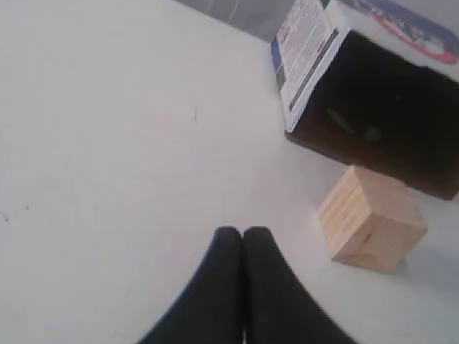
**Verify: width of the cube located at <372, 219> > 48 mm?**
yes

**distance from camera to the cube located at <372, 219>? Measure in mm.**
387 mm

